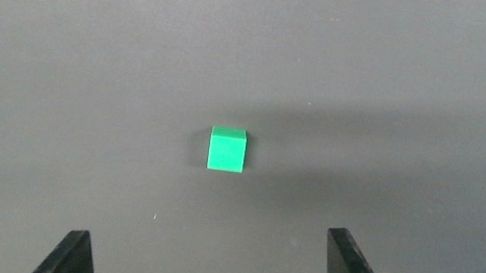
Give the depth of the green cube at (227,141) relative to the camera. approx. 39.6 centimeters
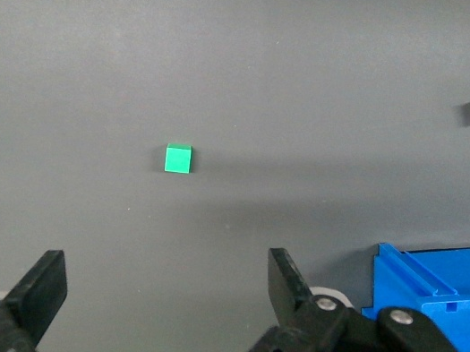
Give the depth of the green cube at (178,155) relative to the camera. approx. 50.0 centimeters
